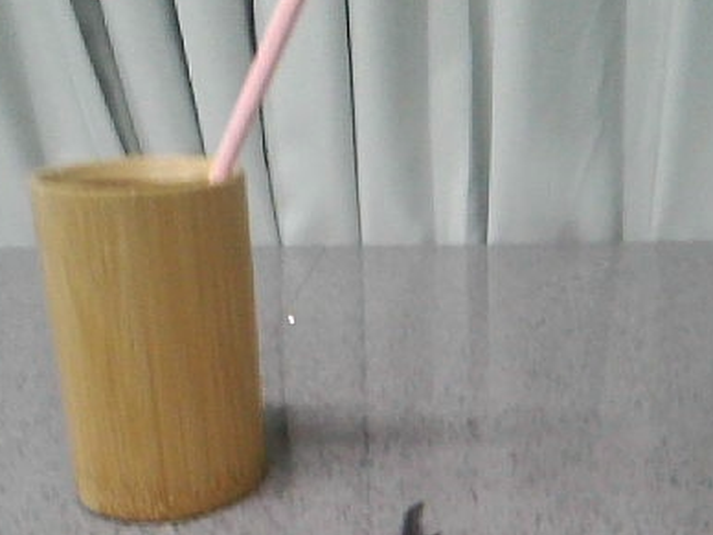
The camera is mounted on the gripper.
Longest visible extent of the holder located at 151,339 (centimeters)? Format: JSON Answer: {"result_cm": 15.2}
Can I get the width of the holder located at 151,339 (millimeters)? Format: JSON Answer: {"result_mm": 77}
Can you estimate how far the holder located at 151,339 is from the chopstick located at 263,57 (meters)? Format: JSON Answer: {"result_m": 0.109}
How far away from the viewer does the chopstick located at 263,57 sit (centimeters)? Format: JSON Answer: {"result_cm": 32.2}
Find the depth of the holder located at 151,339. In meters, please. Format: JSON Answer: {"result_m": 0.333}
